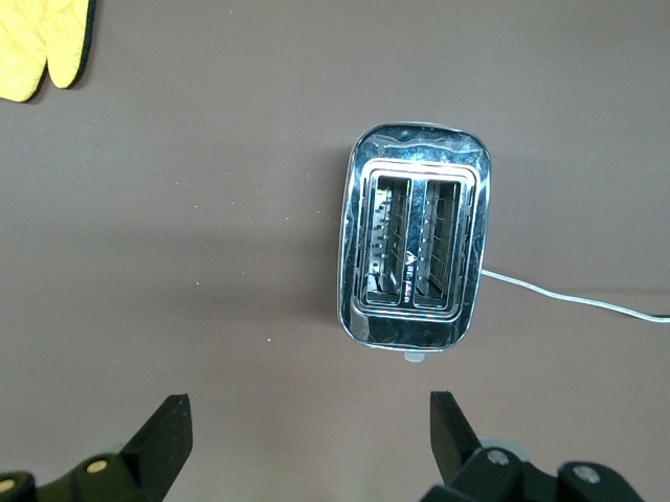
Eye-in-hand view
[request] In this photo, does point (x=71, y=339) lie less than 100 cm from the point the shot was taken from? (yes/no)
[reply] yes
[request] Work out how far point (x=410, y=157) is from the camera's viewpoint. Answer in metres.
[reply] 0.417 m
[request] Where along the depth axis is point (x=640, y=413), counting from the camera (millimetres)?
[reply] 647 mm
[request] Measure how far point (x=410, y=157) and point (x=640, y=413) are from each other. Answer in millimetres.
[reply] 593 mm
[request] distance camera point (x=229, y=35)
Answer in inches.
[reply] 23.0 in
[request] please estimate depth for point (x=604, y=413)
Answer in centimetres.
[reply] 64.9 cm
